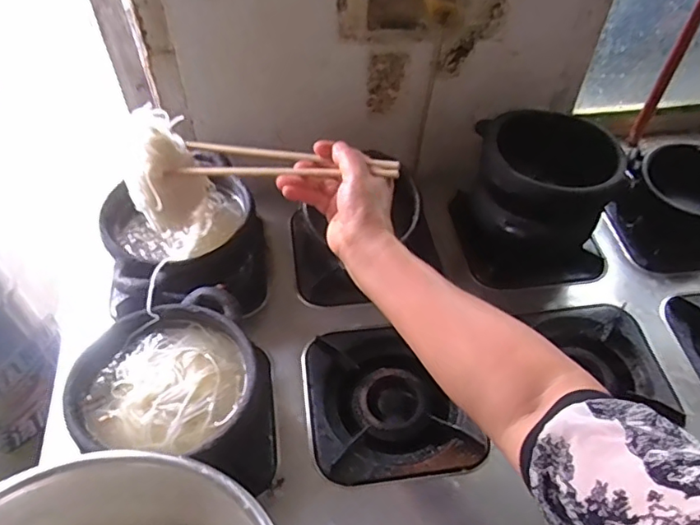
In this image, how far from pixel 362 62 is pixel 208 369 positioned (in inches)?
17.38

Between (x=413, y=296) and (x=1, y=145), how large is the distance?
2531 mm

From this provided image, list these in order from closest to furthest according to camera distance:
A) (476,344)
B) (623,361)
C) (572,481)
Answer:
(572,481), (476,344), (623,361)

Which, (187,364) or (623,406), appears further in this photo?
(187,364)

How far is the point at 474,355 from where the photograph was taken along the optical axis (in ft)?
1.34

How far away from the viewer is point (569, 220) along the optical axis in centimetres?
65.5

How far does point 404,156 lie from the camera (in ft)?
2.73

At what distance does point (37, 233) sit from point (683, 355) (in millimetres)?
998

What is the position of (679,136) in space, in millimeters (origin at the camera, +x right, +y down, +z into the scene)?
(589, -222, 997)

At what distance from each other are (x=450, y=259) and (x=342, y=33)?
308 mm

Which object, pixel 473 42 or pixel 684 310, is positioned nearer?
pixel 684 310

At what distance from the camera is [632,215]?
81.1 cm

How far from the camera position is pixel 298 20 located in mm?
709

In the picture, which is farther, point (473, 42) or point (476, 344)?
point (473, 42)

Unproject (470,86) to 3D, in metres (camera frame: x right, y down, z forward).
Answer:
(0.169, -0.239, 0.800)

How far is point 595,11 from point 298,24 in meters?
0.39

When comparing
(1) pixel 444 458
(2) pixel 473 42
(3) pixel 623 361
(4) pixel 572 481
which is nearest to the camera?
(4) pixel 572 481

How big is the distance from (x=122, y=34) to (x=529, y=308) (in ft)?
2.01

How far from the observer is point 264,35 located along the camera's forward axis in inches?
28.24

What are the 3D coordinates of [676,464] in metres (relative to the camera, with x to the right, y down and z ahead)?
(0.165, 0.102, 0.265)

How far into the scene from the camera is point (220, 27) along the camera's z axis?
27.48 inches

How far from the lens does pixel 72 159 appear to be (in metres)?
1.00

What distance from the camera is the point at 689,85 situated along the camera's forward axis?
3.091ft
